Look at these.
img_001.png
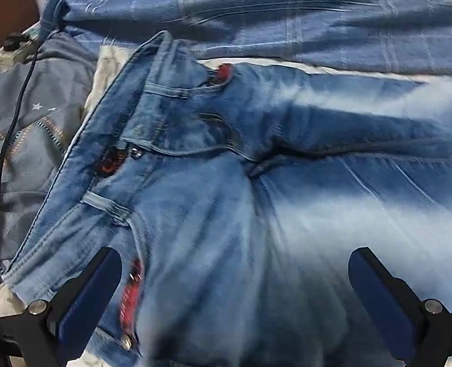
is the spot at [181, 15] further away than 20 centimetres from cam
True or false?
true
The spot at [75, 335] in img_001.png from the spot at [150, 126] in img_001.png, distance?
Roughly 23.9 centimetres in a straight line.
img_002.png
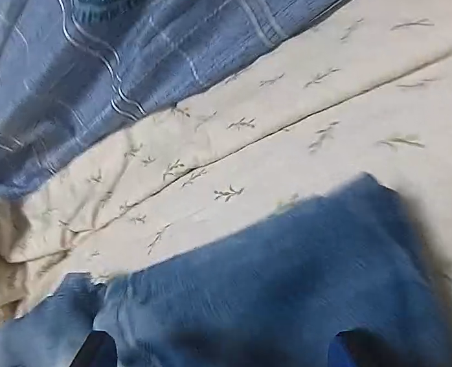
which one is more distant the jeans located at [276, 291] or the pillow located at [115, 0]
It's the pillow.
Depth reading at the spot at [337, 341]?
Roughly 11.1 centimetres.
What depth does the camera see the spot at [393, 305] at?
That's 12.6 centimetres.
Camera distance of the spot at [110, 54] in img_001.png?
Roughly 30.1 centimetres from the viewpoint.
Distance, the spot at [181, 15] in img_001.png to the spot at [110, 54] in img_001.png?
About 11.7 centimetres apart.
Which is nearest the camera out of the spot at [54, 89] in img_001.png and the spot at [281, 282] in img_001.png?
The spot at [281, 282] in img_001.png, I think.
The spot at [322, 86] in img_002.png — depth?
25.7 centimetres, roughly.
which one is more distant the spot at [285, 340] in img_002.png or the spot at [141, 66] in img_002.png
the spot at [141, 66] in img_002.png
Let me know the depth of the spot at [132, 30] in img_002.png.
34.6 centimetres, roughly.
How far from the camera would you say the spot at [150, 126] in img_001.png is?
I'd say 27.5 centimetres.
